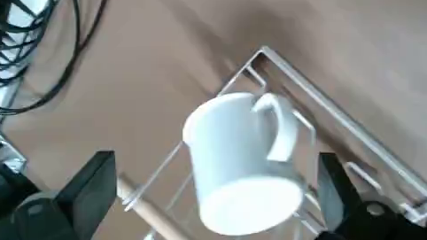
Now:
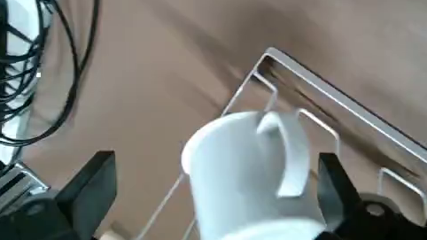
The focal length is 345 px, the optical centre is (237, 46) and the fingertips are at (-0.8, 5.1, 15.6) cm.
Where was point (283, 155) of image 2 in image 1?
[276, 127]
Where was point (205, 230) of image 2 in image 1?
[200, 184]
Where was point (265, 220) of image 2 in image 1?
[254, 176]
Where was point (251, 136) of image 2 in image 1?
[247, 113]
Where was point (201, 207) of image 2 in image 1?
[197, 168]
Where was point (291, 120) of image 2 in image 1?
[285, 101]
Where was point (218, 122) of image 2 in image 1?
[217, 100]
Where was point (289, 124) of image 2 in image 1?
[283, 104]
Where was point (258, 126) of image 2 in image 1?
[254, 104]
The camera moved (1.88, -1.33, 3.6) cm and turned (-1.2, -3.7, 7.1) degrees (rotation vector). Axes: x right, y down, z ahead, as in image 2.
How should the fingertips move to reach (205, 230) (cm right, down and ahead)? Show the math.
In image 1: (200, 184)
Lens distortion: small
Corrected for the turn = (200, 184) rotated by (1.2, 3.7, -7.1) degrees = (239, 177)
Parallax in y = 177 - 230 = -53 px
Pixels from centre = 177 - 46 = 131 px
Depth = (focal length · move down - pixels from centre · move ahead) / parallax = (345 · (-1.33) - 131 · 3.6) / (-53) = (-458.85 - 471.6) / (-53) = -930.45 / (-53) = 17.6 cm
Right of the camera = (x - centre x) · depth / focal length = (205 - 237) · 17.6 / 345 = -1.6 cm
Down from the camera = (y - centre y) · depth / focal length = (230 - 46) · 17.6 / 345 = 9.4 cm
From the fingertips = (right, down, depth) - fingertips = (-1.6, 9.4, 17.6) - (-0.8, 5.1, 15.6) = (-0.8, 4.3, 2.0) cm
Is that point where the fingertips would close? no
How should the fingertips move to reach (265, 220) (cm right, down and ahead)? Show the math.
In image 1: (254, 176)
Lens distortion: small
Corrected for the turn = (254, 176) rotated by (1.2, 3.7, -7.1) degrees = (292, 164)
Parallax in y = 164 - 220 = -56 px
Pixels from centre = 164 - 46 = 118 px
Depth = (focal length · move down - pixels from centre · move ahead) / parallax = (345 · (-1.33) - 118 · 3.6) / (-56) = (-458.85 - 424.8) / (-56) = -883.65 / (-56) = 15.8 cm
Right of the camera = (x - centre x) · depth / focal length = (265 - 237) · 15.8 / 345 = 1.3 cm
Down from the camera = (y - centre y) · depth / focal length = (220 - 46) · 15.8 / 345 = 8.0 cm
From the fingertips = (right, down, depth) - fingertips = (1.3, 8.0, 15.8) - (-0.8, 5.1, 15.6) = (2.1, 2.9, 0.2) cm
Is that point where the fingertips would close? no
